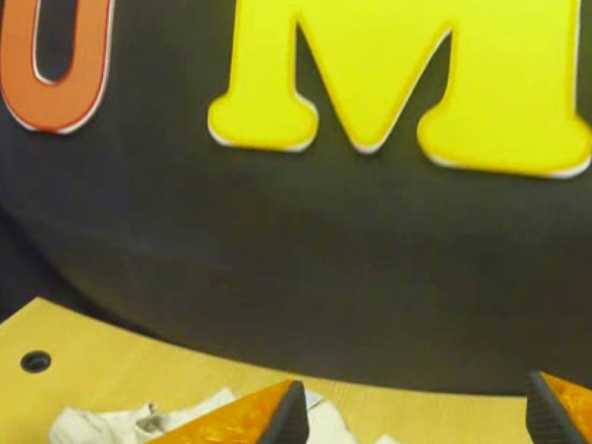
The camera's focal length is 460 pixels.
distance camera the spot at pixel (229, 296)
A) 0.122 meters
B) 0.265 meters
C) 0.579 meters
C
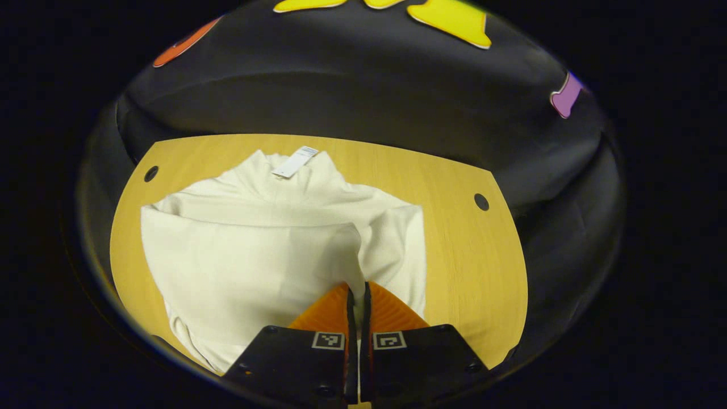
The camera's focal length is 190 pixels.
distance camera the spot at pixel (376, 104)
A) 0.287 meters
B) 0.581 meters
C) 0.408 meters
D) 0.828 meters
A
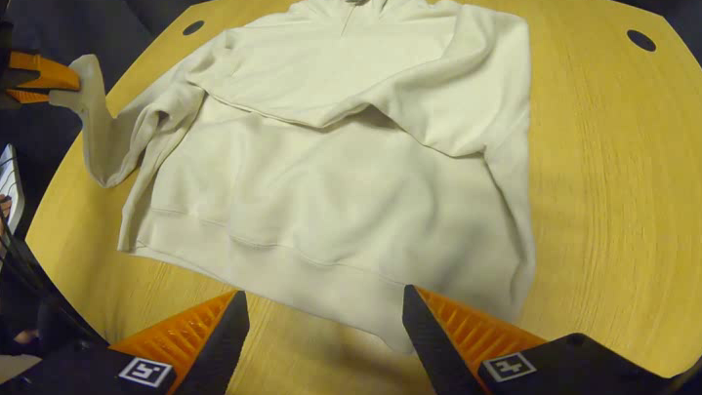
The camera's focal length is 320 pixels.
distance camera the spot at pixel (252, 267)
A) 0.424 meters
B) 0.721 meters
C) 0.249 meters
C
